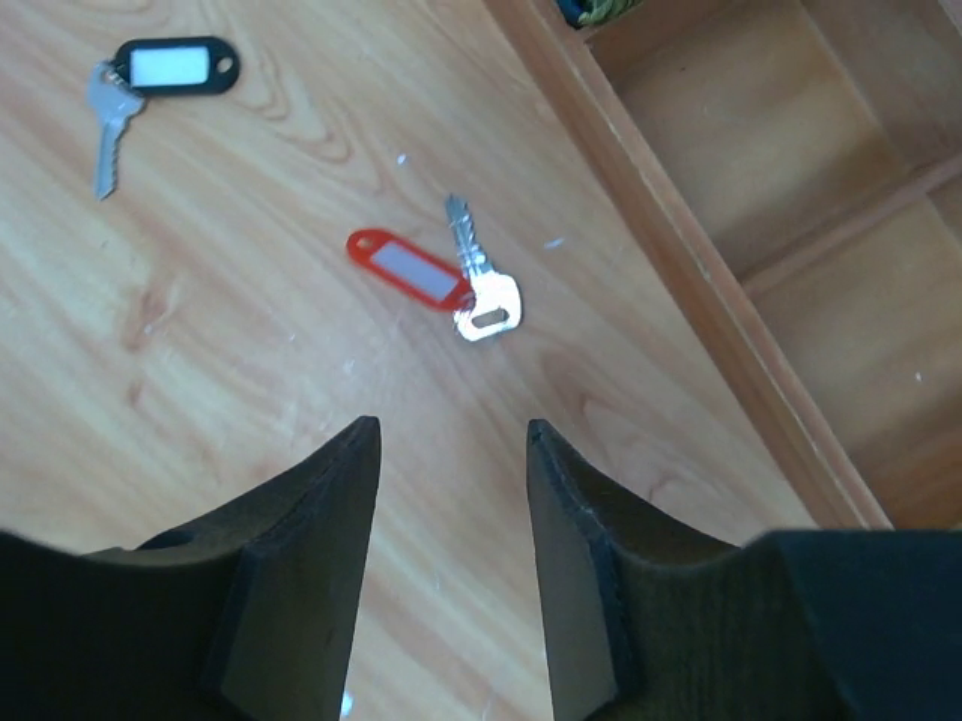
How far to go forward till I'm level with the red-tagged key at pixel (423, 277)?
79 millimeters.
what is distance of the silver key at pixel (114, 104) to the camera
226 millimeters.
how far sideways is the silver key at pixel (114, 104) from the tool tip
135 millimeters to the left.
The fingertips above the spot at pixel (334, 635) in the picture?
Yes.
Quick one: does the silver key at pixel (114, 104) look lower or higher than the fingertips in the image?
Higher.
